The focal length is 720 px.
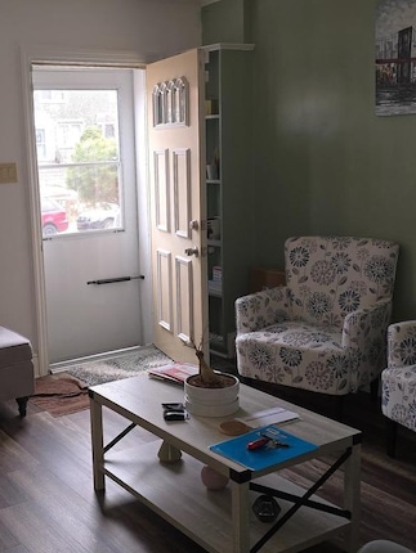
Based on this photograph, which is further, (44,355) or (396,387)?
(44,355)

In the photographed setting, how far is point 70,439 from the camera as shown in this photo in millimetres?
3747

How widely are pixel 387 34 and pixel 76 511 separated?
3000 millimetres

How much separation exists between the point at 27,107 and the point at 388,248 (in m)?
2.33

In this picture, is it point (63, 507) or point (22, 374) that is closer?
point (63, 507)

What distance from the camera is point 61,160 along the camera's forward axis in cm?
510

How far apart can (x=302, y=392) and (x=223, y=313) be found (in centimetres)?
90

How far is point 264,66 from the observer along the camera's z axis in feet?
16.0

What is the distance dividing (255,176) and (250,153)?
6.5 inches

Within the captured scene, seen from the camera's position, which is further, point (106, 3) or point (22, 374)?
point (106, 3)

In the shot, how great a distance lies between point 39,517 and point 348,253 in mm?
2332

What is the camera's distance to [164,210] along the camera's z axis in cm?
489

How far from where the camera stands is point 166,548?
270 cm

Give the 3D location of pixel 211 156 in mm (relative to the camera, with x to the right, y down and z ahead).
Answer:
(20, -836, 5035)

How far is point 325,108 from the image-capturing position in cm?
454

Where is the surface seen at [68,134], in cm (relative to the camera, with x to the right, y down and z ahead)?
(-100, -102, 511)

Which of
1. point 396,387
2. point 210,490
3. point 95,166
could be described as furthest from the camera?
point 95,166

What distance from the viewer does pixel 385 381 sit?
3.47 meters

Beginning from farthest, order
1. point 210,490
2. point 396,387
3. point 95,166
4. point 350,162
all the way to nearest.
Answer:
point 95,166
point 350,162
point 396,387
point 210,490

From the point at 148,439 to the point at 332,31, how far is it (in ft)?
8.65

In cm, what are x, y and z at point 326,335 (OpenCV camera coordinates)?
(65, 33, 411)

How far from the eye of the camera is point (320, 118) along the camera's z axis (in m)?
4.58

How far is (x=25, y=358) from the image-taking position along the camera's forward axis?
3978 mm
